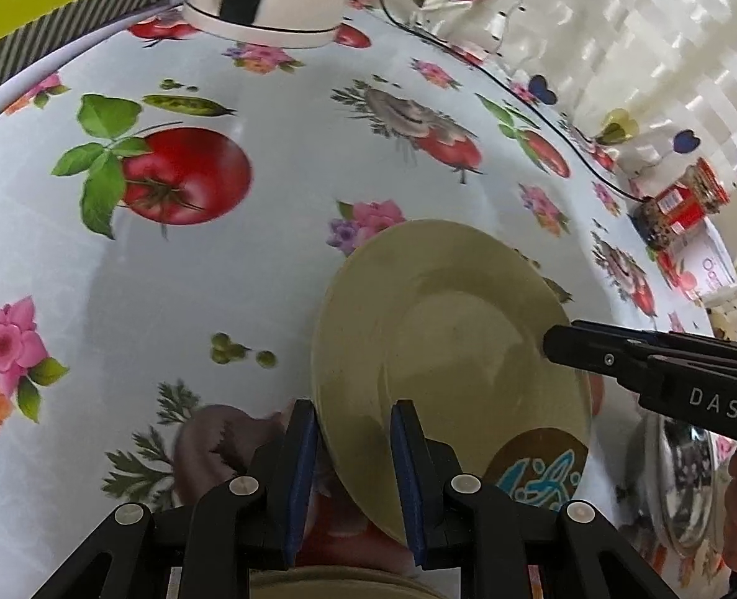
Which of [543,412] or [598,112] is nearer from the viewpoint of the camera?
[543,412]

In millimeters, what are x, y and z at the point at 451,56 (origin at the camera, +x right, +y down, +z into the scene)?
(102, -293, 387)

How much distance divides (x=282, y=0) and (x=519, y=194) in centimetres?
23.4

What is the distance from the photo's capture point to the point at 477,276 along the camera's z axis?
0.178 m

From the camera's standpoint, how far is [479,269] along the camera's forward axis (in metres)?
0.179

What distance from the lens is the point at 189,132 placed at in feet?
0.567

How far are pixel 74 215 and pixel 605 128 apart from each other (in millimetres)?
593

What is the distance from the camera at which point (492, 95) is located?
370 mm

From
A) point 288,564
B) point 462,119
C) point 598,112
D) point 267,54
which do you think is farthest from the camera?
point 598,112

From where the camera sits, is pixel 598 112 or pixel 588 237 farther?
pixel 598 112

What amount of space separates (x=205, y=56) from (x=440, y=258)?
0.700 ft

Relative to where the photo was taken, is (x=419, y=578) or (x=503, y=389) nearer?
(x=419, y=578)

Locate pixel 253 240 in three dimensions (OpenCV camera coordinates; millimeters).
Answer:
(-50, -26, 159)

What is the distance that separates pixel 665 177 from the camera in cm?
41.2

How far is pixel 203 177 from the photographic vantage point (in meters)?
0.164

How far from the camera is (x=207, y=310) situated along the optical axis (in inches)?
5.42

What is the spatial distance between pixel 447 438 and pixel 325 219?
114mm

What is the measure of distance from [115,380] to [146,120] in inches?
5.54

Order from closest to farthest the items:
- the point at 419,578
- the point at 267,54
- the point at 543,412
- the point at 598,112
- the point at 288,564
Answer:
the point at 288,564 → the point at 419,578 → the point at 543,412 → the point at 267,54 → the point at 598,112

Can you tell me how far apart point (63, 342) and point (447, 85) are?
1.215 feet

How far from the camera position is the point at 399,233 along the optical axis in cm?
15.9

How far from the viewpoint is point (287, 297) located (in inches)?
6.06

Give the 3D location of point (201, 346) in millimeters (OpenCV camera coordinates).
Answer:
(-61, 17, 130)
